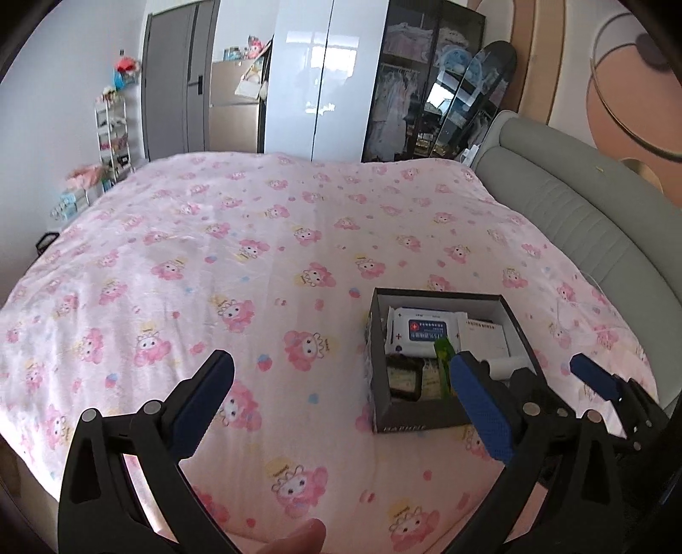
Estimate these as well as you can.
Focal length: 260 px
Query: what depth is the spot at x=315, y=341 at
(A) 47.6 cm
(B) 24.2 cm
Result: A
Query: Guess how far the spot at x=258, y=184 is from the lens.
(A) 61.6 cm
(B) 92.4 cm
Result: B
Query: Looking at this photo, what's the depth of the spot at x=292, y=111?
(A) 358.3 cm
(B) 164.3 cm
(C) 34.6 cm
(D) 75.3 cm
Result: B
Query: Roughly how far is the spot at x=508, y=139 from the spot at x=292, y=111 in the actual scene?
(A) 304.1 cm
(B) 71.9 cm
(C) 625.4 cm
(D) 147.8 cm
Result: D
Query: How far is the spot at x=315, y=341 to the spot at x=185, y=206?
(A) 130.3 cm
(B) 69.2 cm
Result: B
